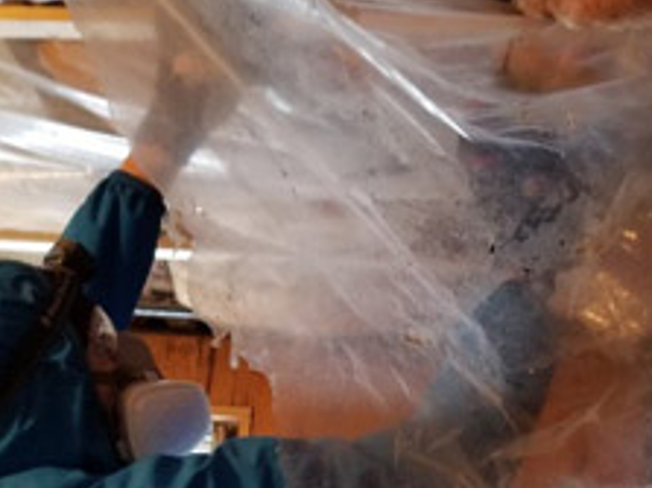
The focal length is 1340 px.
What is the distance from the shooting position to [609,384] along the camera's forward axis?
1.09m

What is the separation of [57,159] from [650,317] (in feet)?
3.16

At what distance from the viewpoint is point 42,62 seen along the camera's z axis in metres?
1.61

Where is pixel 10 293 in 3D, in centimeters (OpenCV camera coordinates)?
(-28, 4, 121)

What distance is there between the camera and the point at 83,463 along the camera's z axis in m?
1.19

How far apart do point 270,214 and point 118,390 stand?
0.79ft

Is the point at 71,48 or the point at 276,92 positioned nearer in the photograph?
the point at 276,92

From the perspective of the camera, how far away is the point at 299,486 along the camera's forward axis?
1039mm

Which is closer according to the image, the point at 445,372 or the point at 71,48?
the point at 445,372

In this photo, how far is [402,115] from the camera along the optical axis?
3.79ft

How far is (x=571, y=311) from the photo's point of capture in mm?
1113

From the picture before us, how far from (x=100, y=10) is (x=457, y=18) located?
1.10 feet

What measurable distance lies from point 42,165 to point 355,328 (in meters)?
0.81

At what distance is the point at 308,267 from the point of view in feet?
3.90

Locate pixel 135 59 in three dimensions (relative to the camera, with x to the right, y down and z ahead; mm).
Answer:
(-159, -155, 1144)

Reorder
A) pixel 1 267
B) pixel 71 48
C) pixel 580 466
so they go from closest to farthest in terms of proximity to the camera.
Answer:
1. pixel 580 466
2. pixel 1 267
3. pixel 71 48

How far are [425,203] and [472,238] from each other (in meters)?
0.05

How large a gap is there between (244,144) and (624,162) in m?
0.33

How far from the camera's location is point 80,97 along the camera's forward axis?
5.37 feet

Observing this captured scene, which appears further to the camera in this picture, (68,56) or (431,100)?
(68,56)

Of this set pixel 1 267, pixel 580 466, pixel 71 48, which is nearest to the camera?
pixel 580 466

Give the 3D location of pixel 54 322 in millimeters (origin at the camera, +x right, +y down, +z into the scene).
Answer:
(-242, 71, 1209)

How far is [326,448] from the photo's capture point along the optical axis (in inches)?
41.6
